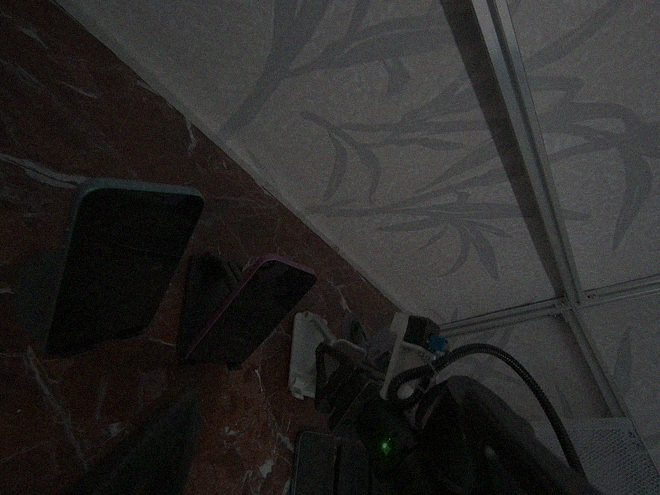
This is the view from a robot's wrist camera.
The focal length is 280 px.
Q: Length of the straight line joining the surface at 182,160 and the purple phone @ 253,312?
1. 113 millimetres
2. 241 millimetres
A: 2
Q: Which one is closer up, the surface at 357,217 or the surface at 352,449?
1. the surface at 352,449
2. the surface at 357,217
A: 1
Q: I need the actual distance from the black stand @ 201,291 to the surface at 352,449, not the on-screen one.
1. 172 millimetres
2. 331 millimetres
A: 2
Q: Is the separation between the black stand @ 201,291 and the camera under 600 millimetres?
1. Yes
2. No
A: 1
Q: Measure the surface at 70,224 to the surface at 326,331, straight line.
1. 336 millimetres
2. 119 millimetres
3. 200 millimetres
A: 1
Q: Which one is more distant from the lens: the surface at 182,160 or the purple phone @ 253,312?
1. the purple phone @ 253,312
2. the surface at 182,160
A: 2
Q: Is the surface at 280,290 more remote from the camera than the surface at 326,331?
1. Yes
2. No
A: 2
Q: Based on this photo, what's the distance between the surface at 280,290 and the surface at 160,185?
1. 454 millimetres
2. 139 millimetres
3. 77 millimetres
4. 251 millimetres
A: 2
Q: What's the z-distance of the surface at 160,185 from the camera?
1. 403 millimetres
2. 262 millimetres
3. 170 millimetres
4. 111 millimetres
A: 3
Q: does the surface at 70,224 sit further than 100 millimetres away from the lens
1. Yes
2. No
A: 1
